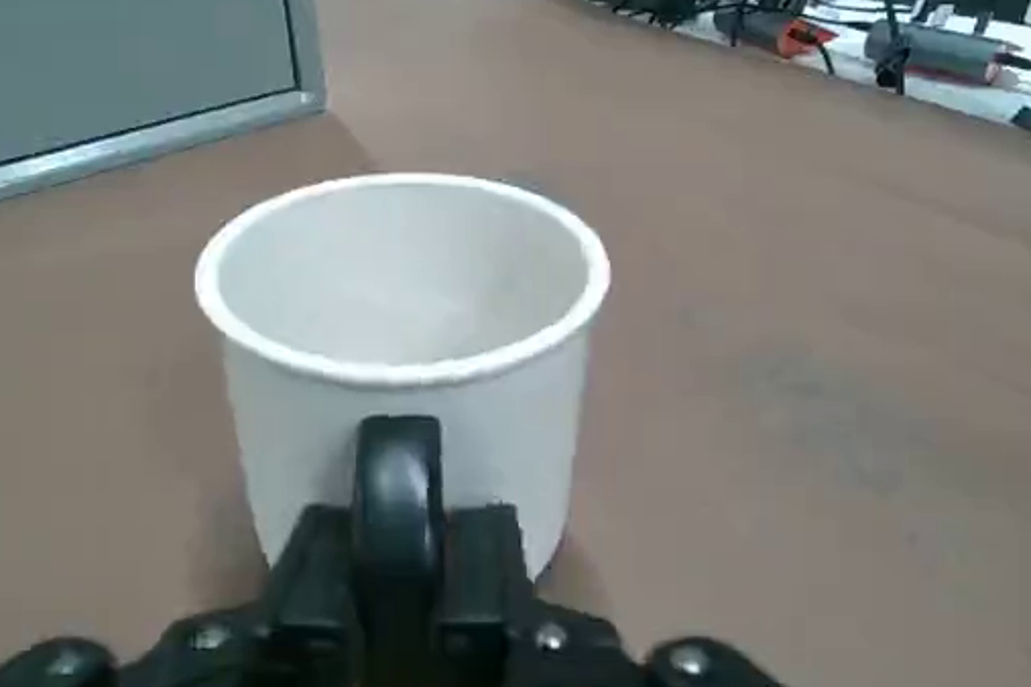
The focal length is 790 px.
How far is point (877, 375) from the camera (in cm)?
27.7
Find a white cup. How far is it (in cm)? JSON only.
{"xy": [383, 293], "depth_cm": 23.3}
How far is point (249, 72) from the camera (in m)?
0.517
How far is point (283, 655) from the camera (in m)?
0.107
